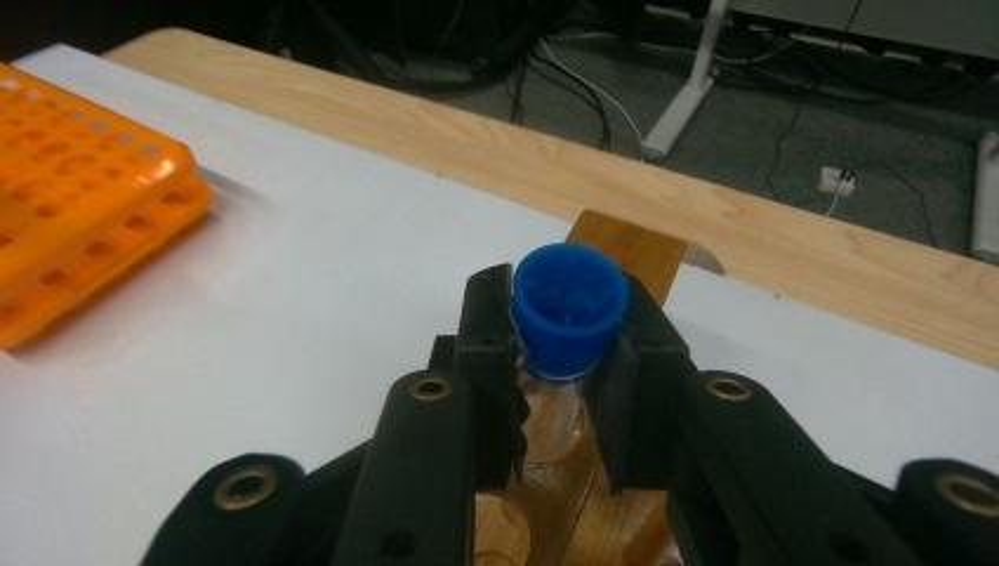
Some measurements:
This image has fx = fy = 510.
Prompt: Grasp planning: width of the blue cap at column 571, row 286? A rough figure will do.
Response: 2 cm

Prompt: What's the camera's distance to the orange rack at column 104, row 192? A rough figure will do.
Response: 24 cm

